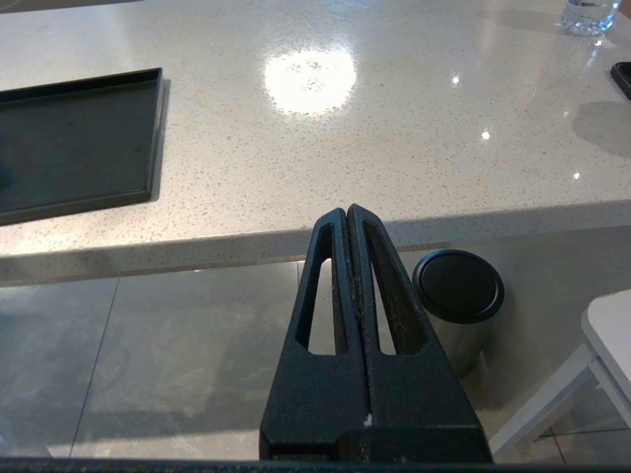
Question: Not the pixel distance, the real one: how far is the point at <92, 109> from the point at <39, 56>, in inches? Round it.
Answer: 9 in

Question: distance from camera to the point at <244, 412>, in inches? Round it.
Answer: 42 in

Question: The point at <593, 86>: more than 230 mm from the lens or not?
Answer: yes

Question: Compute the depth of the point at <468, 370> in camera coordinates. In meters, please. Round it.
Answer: 1.10 m

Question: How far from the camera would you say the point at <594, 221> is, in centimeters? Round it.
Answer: 41 cm

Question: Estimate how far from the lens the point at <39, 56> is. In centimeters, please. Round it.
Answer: 65 cm

